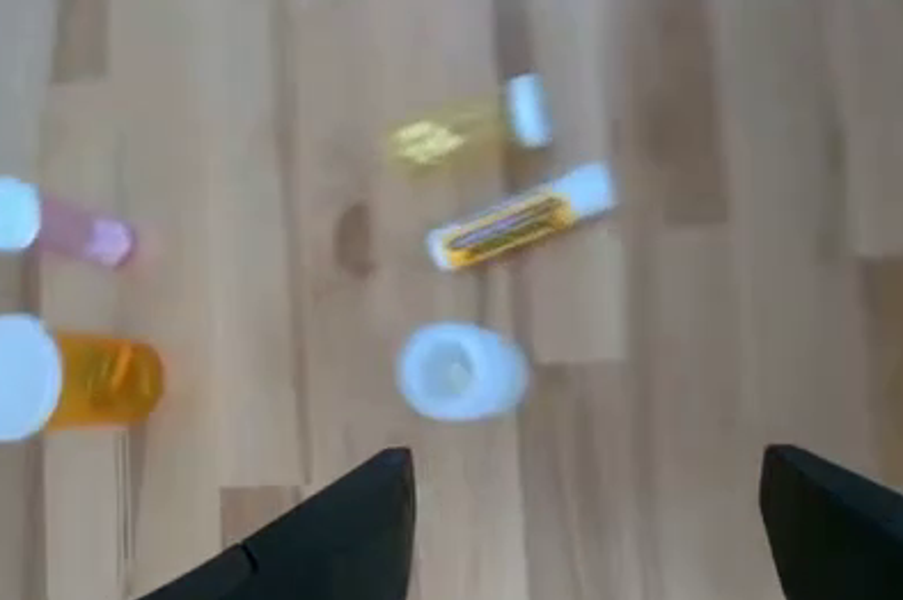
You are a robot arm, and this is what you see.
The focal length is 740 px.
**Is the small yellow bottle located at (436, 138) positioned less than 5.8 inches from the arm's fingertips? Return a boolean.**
false

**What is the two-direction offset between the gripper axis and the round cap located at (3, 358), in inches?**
7.9 to the left / 1.6 down

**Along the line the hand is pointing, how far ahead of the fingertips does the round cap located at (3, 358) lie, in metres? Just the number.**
0.149

